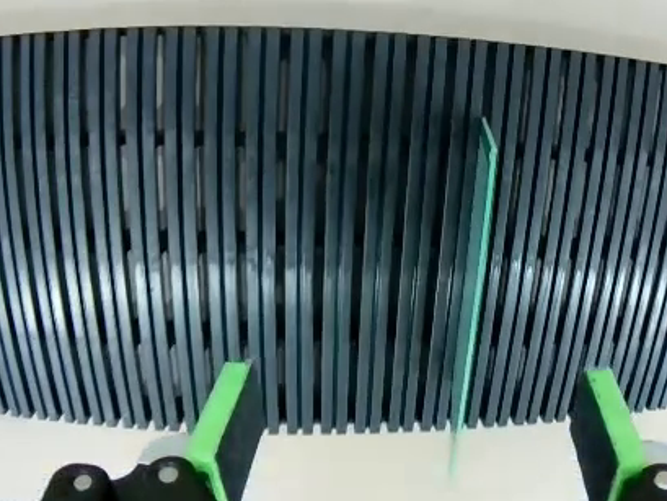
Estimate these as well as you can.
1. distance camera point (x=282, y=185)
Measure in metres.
0.229
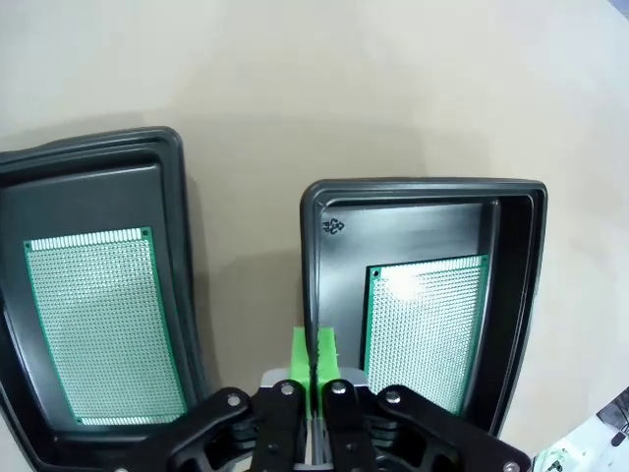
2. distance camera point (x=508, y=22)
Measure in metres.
0.214
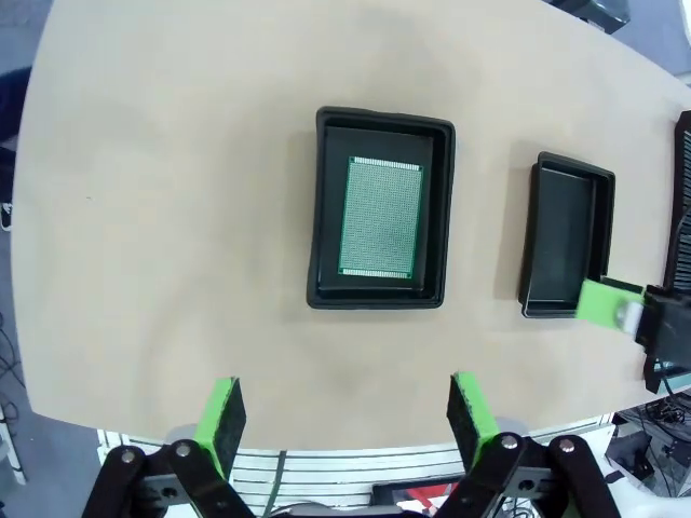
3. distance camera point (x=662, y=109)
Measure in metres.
0.445
